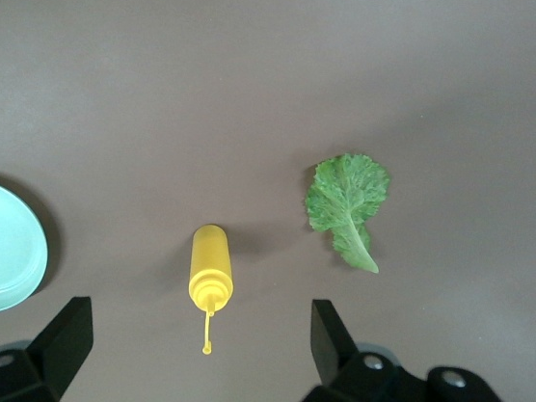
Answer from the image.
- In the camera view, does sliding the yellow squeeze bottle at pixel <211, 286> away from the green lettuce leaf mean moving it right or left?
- left
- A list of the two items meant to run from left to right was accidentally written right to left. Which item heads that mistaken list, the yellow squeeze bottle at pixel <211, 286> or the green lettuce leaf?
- the green lettuce leaf
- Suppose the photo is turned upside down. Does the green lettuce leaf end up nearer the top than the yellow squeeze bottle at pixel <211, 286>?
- no
